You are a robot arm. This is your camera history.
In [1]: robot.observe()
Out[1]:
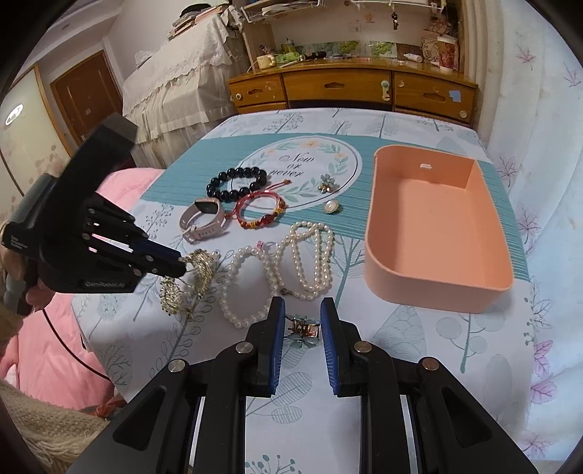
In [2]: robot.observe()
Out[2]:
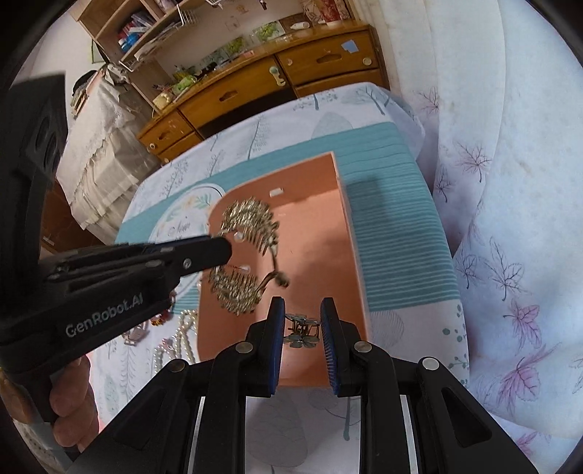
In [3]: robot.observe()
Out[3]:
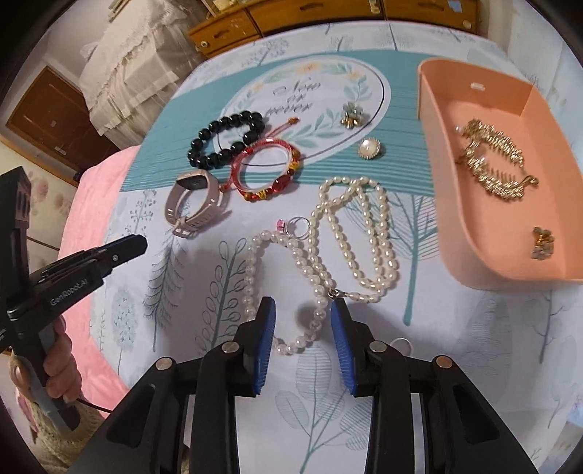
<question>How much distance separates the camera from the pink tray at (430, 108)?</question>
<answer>0.110 meters</answer>
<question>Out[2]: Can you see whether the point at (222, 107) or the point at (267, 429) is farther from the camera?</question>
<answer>The point at (222, 107)</answer>
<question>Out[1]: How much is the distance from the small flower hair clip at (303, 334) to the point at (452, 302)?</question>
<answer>0.124 meters</answer>
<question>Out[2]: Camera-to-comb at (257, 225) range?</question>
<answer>0.135 meters</answer>
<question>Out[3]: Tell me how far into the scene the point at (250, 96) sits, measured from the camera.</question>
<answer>0.231 meters</answer>
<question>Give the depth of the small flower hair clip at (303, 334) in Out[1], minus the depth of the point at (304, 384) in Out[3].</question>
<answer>0.043 meters</answer>
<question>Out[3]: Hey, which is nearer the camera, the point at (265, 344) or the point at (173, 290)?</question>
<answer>The point at (265, 344)</answer>
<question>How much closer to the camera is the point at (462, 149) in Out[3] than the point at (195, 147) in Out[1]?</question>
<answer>0.352 meters</answer>
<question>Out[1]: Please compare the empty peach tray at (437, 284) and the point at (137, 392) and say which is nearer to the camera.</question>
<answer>The empty peach tray at (437, 284)</answer>
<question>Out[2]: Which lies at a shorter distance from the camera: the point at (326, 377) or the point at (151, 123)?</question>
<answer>The point at (326, 377)</answer>
